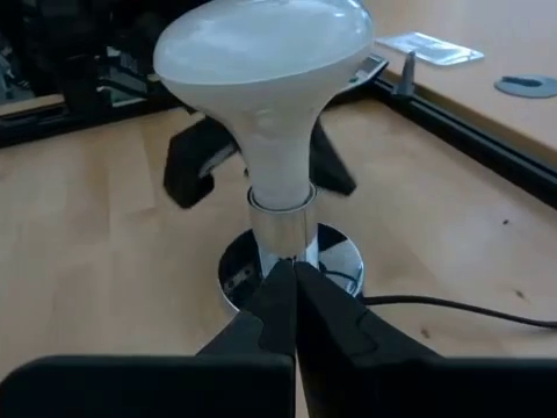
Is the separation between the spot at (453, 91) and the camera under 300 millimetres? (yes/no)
No.

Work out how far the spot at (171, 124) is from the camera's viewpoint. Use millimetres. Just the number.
479

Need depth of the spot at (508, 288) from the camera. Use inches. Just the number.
9.8

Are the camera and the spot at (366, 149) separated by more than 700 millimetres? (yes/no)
No.

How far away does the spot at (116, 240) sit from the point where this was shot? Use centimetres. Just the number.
31.0

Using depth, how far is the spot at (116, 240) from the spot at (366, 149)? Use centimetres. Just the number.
25.8

